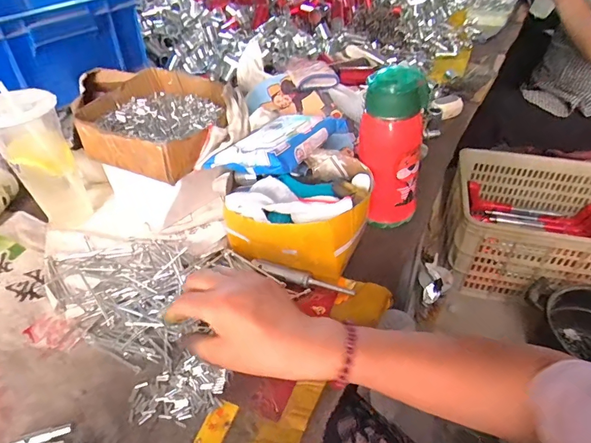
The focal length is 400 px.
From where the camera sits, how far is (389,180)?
0.509m

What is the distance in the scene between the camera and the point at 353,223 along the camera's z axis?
453 millimetres

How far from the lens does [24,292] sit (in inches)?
20.14

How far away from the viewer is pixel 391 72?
1.509ft

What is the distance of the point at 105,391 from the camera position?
0.413m

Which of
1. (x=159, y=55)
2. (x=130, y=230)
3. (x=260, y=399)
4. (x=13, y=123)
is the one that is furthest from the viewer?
(x=159, y=55)

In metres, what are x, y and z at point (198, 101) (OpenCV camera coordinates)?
(-0.146, -0.182, 0.614)

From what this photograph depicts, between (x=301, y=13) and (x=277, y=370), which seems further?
(x=301, y=13)

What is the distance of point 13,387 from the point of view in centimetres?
42.1

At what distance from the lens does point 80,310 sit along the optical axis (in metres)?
0.492

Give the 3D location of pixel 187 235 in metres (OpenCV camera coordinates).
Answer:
(-0.150, 0.020, 0.567)

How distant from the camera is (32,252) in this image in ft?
1.849

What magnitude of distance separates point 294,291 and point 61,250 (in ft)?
1.087

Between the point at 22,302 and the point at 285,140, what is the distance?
0.375m

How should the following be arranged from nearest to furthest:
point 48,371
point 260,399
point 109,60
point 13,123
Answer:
point 260,399 → point 48,371 → point 13,123 → point 109,60

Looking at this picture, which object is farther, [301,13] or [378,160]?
[301,13]

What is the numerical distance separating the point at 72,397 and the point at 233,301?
0.687 ft

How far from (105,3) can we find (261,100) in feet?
0.990

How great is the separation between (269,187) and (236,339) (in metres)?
0.193

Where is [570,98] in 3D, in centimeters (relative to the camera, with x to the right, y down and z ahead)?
(82.4, -36.9, 115.8)

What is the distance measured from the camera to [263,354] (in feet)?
1.125

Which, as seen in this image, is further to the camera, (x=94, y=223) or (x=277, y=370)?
(x=94, y=223)
